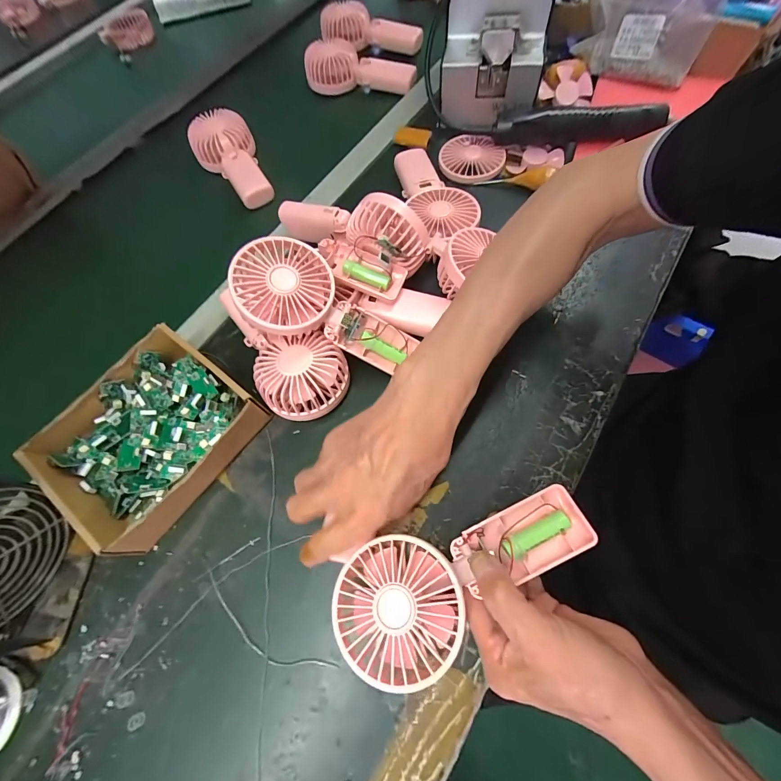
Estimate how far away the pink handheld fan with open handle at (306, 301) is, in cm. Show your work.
Edge pixels: (244, 244), (392, 375)
Physical span ≈ 18.9 cm
Apparent span = √((392 - 244)² + (375 - 244)²) = 198 px
Focal length ≈ 350 px
Depth = focal length · physical span / apparent span = 350 · 18.9 / 198 = 33.4 cm
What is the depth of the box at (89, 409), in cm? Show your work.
Edge pixels: (66, 521), (219, 368)
Physical span ≈ 20.2 cm
Apparent span = √((219 - 66)² + (521 - 368)²) = 216 px
Depth = focal length · physical span / apparent span = 350 · 20.2 / 216 = 32.7 cm
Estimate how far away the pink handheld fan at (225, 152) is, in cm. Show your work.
Edge pixels: (206, 111), (255, 209)
Physical span ≈ 15.9 cm
Apparent span = √((255 - 206)² + (209 - 111)²) = 110 px
Depth = focal length · physical span / apparent span = 350 · 15.9 / 110 = 50.6 cm
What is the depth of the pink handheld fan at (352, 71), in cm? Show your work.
Edge pixels: (304, 69), (416, 68)
Physical span ≈ 18.5 cm
Apparent span = √((416 - 304)² + (69 - 68)²) = 112 px
Depth = focal length · physical span / apparent span = 350 · 18.5 / 112 = 57.8 cm
